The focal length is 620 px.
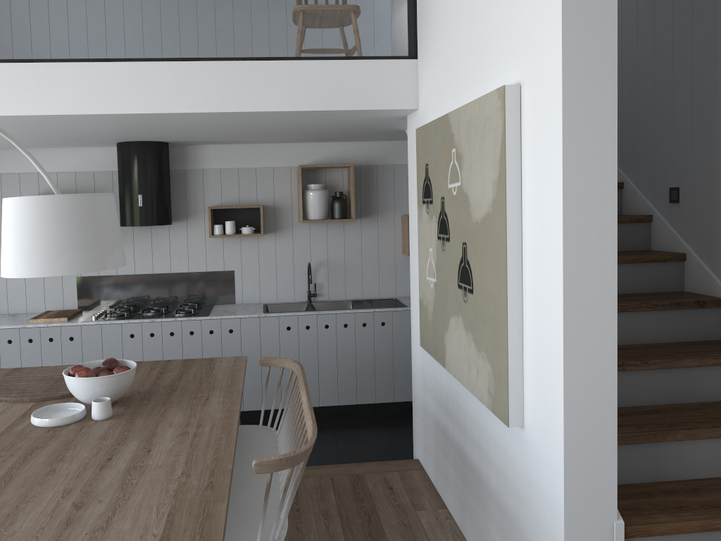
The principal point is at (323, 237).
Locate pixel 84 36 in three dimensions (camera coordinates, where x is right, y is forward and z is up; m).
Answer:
(-1.35, 3.50, 1.13)

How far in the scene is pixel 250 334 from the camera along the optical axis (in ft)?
16.2

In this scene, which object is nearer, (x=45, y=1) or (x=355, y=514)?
(x=355, y=514)

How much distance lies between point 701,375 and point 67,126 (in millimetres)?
3697

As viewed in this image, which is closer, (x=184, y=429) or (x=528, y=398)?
(x=528, y=398)

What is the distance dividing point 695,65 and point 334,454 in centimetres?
321

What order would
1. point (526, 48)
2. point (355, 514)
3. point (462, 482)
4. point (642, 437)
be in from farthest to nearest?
point (355, 514) > point (462, 482) > point (642, 437) > point (526, 48)

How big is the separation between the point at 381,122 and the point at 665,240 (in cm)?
186

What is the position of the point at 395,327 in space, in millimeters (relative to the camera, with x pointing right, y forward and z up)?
(576, 5044, -730)

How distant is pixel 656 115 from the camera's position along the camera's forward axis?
3352 millimetres

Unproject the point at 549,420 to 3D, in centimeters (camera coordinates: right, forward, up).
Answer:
(74, 203, -60)

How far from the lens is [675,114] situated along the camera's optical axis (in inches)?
126

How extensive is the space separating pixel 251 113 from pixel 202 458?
6.75 ft

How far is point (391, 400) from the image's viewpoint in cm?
507

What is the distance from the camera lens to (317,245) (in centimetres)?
552

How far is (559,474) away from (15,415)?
7.20 ft

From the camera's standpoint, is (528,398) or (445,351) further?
(445,351)

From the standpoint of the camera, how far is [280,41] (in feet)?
11.8

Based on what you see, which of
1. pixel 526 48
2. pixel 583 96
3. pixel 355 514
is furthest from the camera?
pixel 355 514

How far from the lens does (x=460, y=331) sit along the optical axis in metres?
2.77

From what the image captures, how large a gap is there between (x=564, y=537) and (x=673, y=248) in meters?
1.86

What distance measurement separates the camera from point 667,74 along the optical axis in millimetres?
3255

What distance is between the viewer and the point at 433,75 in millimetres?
3287
